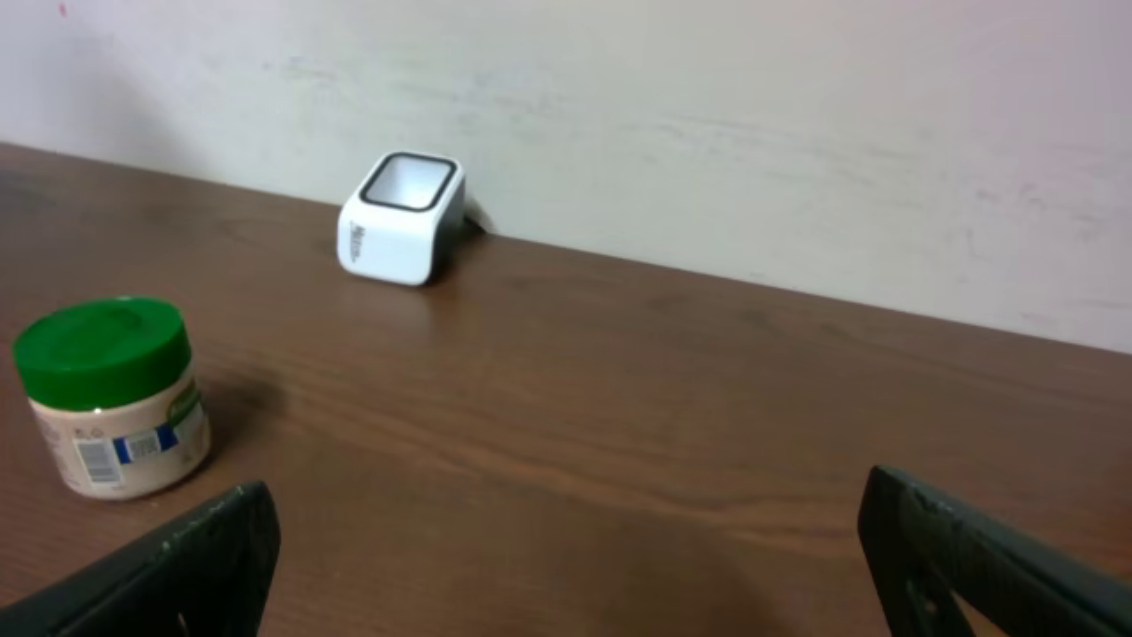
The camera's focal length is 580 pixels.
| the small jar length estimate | 0.097 metres |
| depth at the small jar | 0.253 metres |
